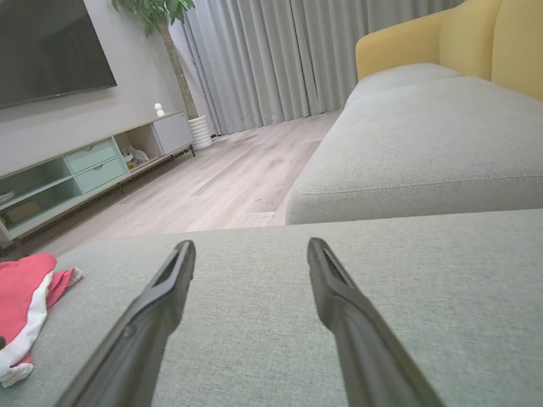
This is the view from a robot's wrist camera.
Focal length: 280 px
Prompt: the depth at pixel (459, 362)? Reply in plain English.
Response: Estimated at 15 cm.

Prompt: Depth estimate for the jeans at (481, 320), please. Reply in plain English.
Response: I can't see the jeans here.

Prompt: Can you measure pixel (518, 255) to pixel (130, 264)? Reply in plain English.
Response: Roughly 41 cm in a straight line.

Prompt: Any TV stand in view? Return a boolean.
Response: true

